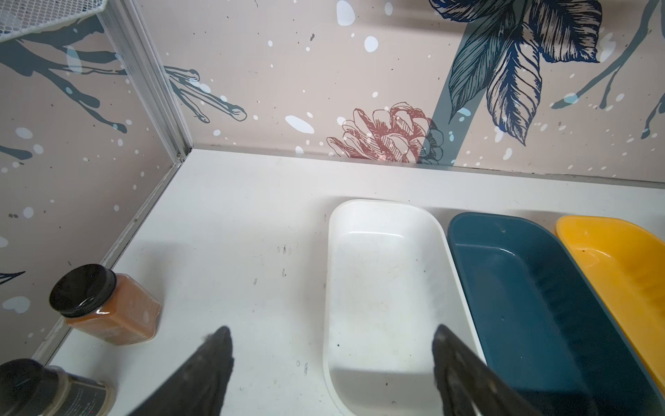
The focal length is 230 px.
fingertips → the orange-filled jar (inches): 9.7
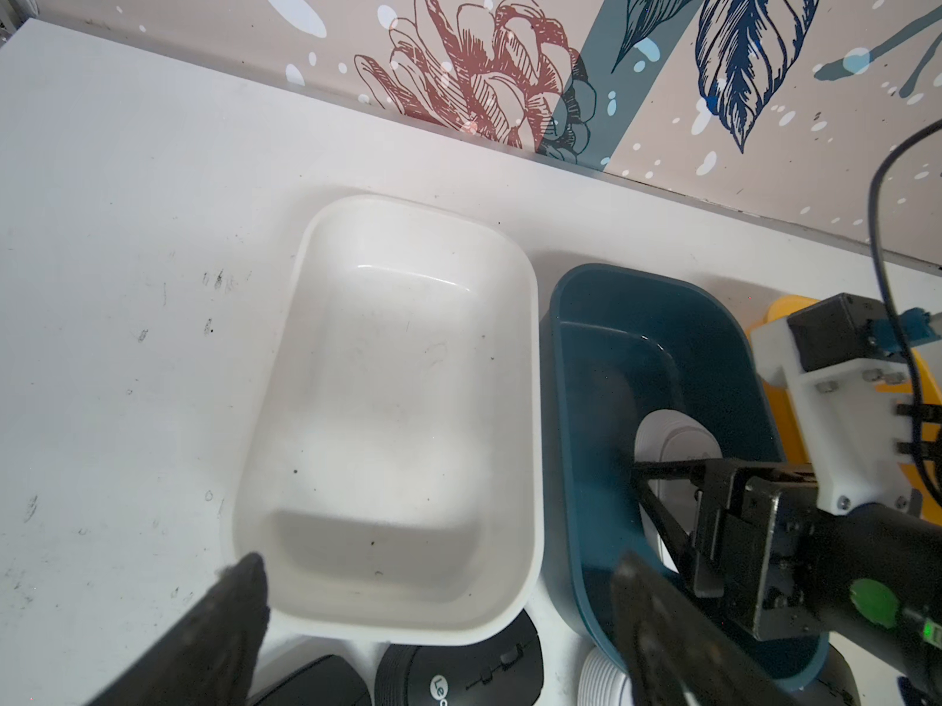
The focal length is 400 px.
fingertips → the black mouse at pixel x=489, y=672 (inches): 6.6
